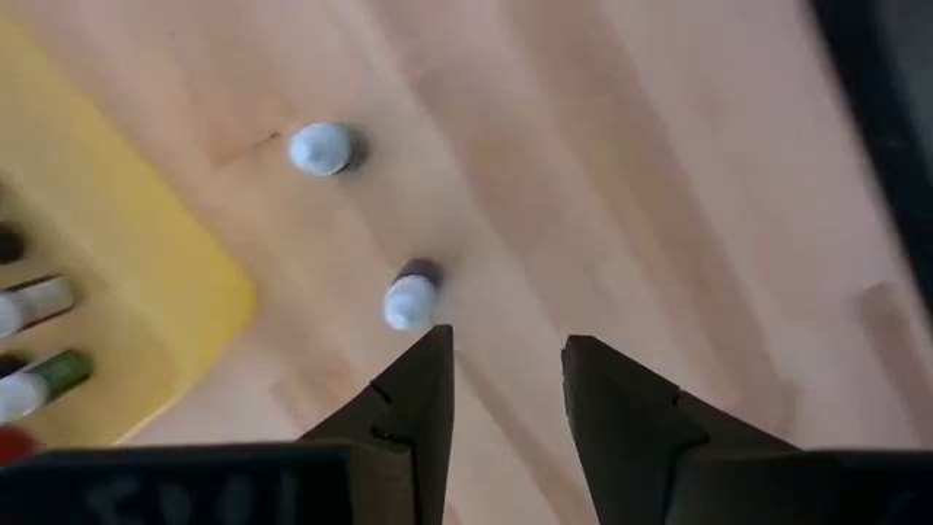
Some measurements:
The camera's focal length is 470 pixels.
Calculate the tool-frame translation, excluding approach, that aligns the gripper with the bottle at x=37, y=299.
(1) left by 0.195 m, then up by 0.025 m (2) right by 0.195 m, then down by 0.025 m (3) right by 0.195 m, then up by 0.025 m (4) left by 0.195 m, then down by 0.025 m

4

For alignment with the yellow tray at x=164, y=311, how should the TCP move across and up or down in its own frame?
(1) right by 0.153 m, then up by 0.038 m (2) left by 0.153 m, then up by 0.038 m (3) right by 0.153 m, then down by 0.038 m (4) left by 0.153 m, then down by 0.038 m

4

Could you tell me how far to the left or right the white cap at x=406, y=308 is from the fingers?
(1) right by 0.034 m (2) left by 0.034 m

2

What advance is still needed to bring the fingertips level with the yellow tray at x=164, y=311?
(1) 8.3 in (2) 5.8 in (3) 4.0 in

3

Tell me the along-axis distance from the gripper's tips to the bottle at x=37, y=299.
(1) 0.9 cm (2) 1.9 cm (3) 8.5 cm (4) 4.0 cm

3

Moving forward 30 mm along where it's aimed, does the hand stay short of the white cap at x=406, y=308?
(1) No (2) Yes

2

